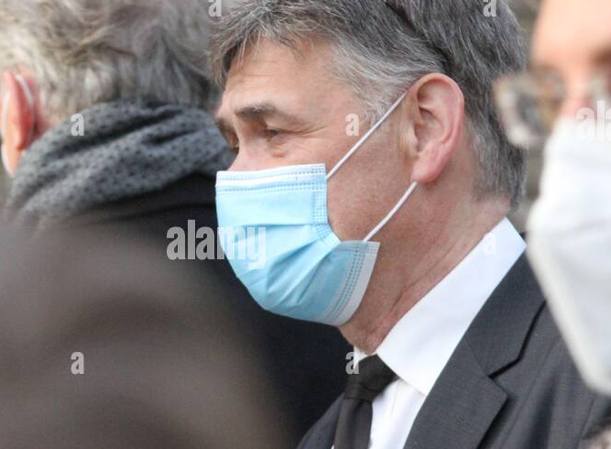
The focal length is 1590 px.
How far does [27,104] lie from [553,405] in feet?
5.33

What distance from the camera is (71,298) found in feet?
3.79

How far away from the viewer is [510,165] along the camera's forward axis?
3.21 metres

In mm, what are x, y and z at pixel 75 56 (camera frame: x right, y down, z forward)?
(-529, -387, 3660)

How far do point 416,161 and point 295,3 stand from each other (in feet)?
1.28

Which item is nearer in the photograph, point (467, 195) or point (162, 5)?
point (467, 195)

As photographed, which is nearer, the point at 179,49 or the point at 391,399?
the point at 391,399

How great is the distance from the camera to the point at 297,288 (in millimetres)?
3113

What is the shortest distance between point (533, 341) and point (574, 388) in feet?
0.55

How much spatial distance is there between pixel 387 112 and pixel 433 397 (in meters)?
0.62

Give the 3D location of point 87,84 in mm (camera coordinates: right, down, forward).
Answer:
(-499, -320, 3636)

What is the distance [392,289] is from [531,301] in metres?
0.32

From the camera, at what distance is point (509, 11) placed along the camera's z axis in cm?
319

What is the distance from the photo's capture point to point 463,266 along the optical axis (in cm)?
304

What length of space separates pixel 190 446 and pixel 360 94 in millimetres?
2017

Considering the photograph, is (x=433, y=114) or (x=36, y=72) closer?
(x=433, y=114)

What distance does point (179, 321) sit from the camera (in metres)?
1.19

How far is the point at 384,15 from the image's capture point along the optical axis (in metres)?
3.12

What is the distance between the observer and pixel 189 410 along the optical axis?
3.88 ft

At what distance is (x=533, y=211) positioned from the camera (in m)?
2.10

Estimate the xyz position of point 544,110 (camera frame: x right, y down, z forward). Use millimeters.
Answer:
(310, -148, 2095)
